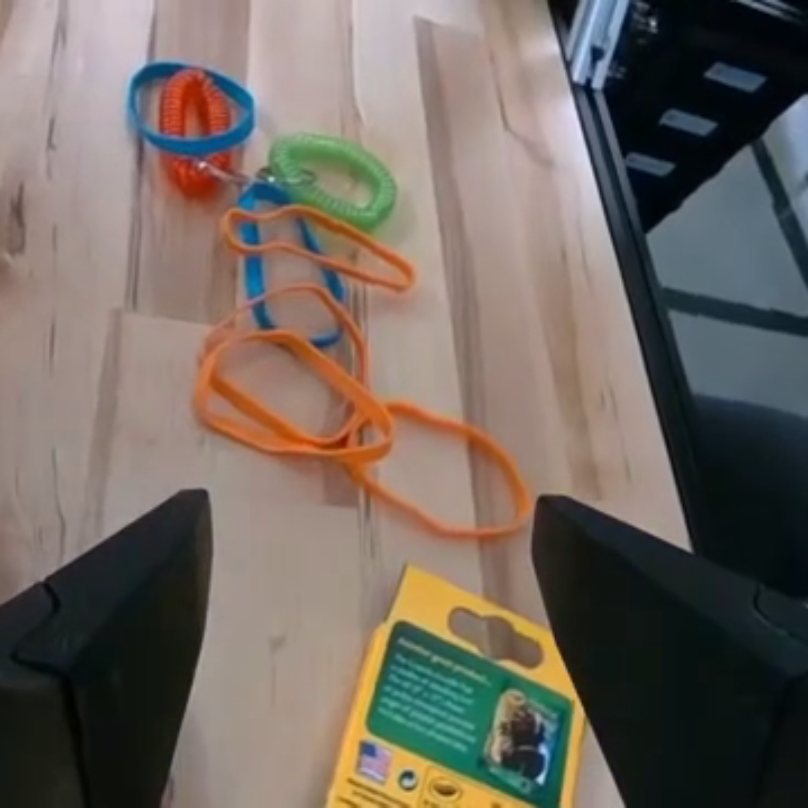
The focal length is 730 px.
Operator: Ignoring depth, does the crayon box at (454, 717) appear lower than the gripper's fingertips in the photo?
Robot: Yes
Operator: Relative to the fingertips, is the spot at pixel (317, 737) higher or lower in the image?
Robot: Lower
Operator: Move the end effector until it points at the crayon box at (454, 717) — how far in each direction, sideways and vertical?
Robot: Right: 32 mm, then down: 100 mm
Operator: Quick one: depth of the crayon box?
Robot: 210 mm
